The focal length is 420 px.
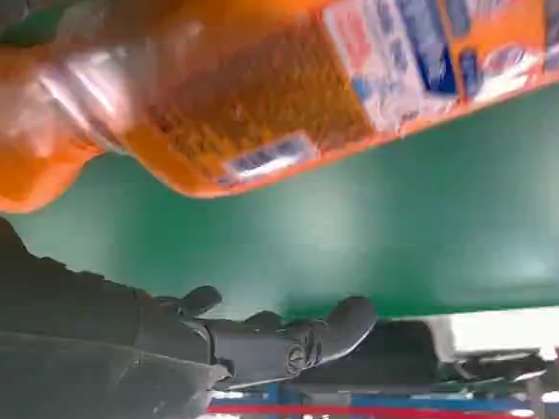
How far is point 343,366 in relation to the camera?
69.1cm

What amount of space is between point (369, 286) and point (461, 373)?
0.648 meters

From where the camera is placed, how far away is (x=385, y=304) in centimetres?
56.9

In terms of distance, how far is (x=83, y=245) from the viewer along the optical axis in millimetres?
394

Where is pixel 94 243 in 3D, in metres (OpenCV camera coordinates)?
(-0.176, 0.033, 0.390)

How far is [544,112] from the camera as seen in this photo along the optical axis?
0.710 feet

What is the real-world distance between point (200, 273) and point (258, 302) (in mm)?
138

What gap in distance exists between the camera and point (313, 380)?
2.322ft

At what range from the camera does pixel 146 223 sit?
13.65 inches

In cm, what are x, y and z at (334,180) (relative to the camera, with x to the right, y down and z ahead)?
(3.7, -2.0, 28.2)

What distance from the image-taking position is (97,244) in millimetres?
394

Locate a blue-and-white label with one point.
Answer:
(402, 59)

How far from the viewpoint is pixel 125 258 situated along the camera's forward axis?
0.425 meters
